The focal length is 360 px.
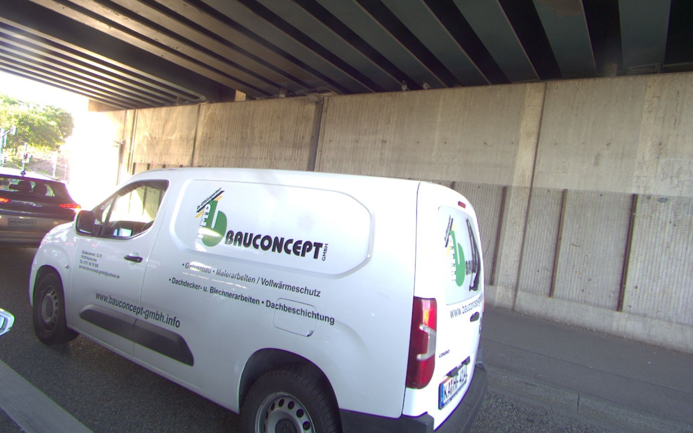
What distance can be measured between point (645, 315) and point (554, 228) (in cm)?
198

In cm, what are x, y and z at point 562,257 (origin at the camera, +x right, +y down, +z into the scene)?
(407, 58, 675)

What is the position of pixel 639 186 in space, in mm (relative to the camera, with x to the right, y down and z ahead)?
(5096, -667, 6235)

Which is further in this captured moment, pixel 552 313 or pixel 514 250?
pixel 514 250

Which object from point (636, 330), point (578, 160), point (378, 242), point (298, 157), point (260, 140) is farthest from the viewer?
point (260, 140)

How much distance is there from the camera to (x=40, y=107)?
67594mm

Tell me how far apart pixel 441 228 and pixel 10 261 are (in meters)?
8.23

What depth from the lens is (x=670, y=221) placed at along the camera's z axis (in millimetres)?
5991

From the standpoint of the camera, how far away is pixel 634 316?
6.15 m

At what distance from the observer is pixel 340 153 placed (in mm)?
9464

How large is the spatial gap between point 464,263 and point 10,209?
7.58 m

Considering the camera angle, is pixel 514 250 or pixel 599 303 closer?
pixel 599 303

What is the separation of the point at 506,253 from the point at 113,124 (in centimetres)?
1675

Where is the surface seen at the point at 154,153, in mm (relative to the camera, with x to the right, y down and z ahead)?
(-7622, -2769, 14026)

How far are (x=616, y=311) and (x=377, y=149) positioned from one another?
5796mm

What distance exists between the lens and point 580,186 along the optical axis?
21.9ft

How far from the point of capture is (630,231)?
20.5 ft

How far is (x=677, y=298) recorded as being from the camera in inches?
232

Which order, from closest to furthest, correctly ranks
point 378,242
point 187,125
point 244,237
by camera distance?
point 378,242 → point 244,237 → point 187,125

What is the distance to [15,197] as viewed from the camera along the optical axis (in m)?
6.08

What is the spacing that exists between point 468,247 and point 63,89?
64.9 ft

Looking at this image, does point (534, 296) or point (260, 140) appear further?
point (260, 140)

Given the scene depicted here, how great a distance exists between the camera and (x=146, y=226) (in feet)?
8.84
